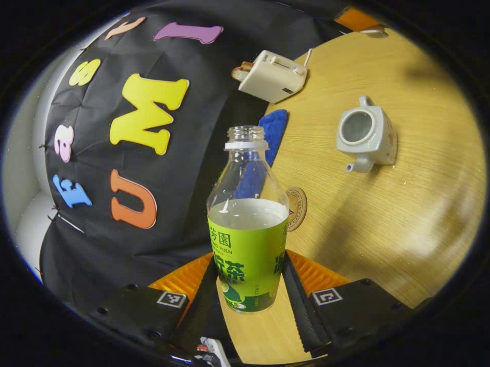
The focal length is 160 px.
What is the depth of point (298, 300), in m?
0.069
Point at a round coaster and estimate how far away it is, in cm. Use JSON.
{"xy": [295, 194], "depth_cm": 29.3}
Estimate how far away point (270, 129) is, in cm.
45.1
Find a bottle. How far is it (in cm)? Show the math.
Position in the image: (248, 205)
Edge pixels: (207, 219), (287, 219)
Apparent size = 287 − 207 = 80 px
Physical size ≈ 5.0 cm
Distance from the camera = focal length × physical size ÷ apparent size = 160 × 5.0 ÷ 80 = 10.0 cm
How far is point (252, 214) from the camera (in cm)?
9.3
